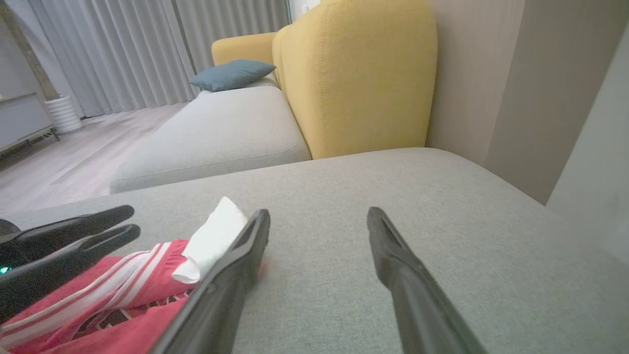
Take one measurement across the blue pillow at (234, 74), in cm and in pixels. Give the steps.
Actual span: about 53.7 cm
Opposite edges: (196, 86), (270, 64)
Span in pixels = sqrt((270 - 196)^2 + (86 - 64)^2) = 77 px
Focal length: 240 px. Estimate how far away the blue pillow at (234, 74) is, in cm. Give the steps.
Depth = focal length * actual span / span in pixels = 240 * 53.7 / 77 = 167.4 cm
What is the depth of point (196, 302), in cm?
6.4
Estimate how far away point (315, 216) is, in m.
0.332
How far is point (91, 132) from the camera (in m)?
2.536
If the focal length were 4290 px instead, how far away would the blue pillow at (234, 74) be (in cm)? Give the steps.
Depth = focal length * actual span / span in pixels = 4290 * 53.7 / 77 = 2991.9 cm
